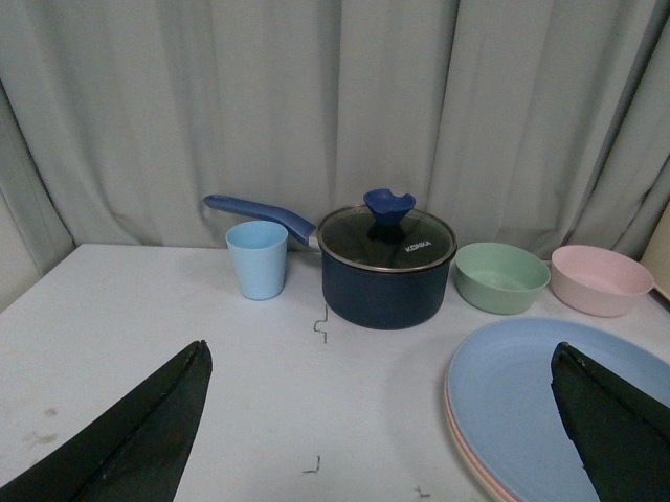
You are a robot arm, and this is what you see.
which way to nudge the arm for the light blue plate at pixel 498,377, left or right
right

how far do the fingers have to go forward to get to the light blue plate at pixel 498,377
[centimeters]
about 23.2 cm

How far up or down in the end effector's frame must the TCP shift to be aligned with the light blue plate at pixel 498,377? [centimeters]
down: 25.3 cm

